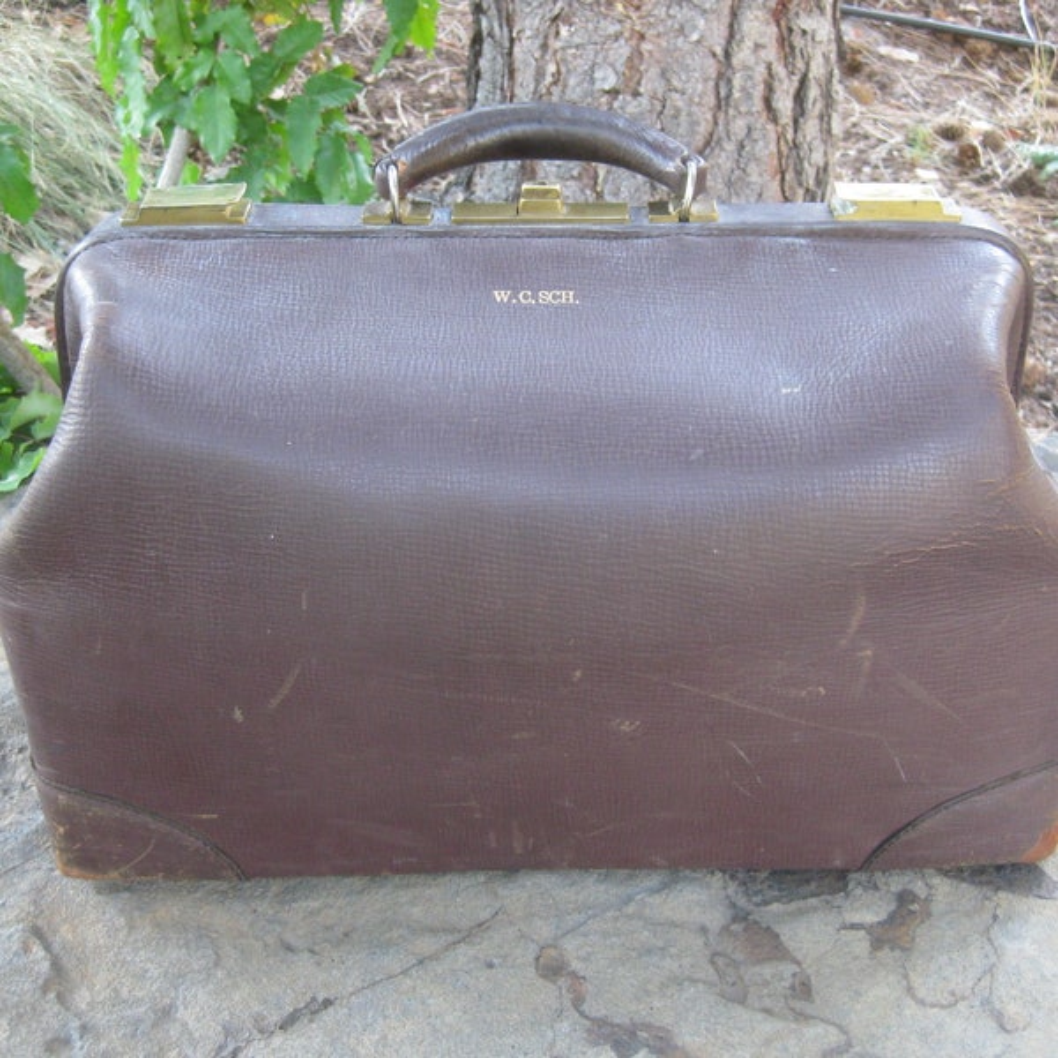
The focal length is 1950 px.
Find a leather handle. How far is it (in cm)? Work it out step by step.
Pixel: (540, 141)
Edge pixels: (378, 163), (692, 152)
Apparent size = √((692 - 378)² + (163 - 152)²) = 314 px
Actual size ≈ 14.1 cm
Distance = focal length × actual size / apparent size = 1950 × 14.1 / 314 = 87.6 cm
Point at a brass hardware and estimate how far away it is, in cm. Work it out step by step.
Pixel: (540, 210)
Edge pixels: (452, 210), (628, 210)
Apparent size = 628 - 452 = 176 px
Actual size ≈ 7.7 cm
Distance = focal length × actual size / apparent size = 1950 × 7.7 / 176 = 85.3 cm
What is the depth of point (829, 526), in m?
0.798
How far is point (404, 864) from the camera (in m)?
0.880
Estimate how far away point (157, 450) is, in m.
0.800
